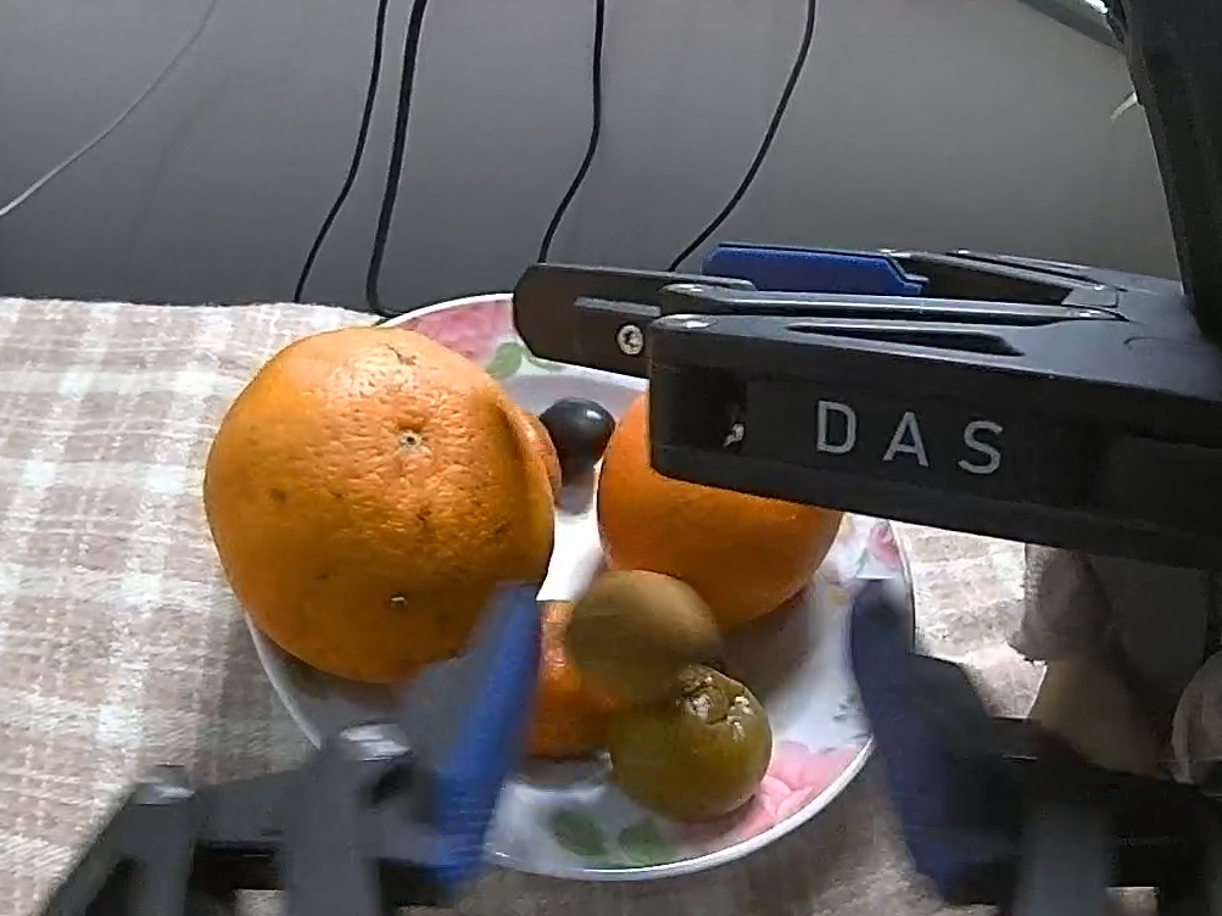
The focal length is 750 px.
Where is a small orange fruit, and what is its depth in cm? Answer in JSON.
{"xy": [747, 554], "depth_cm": 16.7}
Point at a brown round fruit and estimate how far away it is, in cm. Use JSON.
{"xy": [686, 758], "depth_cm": 13.5}
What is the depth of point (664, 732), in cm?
13.7
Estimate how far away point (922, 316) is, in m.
0.09
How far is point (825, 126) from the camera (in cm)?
40.4
